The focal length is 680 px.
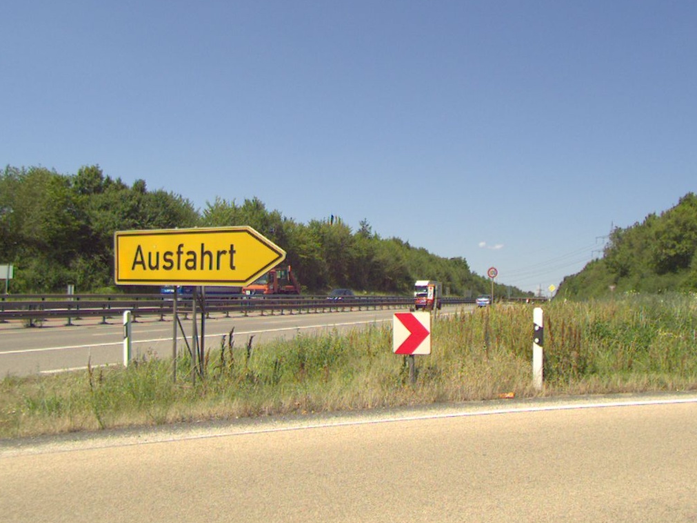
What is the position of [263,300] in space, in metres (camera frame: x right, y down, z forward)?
(-5.31, 2.32, 41.58)

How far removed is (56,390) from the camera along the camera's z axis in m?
8.95

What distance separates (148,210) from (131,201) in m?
2.08

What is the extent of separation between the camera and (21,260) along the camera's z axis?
63.3 meters

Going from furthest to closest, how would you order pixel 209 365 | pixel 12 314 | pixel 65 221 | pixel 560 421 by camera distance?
pixel 65 221, pixel 12 314, pixel 209 365, pixel 560 421

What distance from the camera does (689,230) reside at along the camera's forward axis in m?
82.0

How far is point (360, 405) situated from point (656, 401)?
344 centimetres

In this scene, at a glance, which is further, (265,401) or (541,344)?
(541,344)

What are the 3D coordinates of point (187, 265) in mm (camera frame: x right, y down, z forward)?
(-2216, 49, 9149)

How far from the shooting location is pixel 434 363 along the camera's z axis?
406 inches

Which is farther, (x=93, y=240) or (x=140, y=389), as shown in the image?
(x=93, y=240)

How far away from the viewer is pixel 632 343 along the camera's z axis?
43.8ft

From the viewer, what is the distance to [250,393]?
6.94 metres

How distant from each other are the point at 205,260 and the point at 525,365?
14.9ft

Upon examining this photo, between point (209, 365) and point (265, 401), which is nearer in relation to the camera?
point (265, 401)

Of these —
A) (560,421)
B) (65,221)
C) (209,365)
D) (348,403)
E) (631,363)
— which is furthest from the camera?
(65,221)

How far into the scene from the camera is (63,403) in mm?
8342

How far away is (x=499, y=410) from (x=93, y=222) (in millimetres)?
66269

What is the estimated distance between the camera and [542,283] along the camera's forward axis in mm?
65053

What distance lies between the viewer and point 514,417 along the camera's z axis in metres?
6.72

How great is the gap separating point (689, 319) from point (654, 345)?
4293mm

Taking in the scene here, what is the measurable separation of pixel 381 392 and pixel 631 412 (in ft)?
8.50

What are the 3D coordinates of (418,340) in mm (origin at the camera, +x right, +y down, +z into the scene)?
(837, 935, 8413)
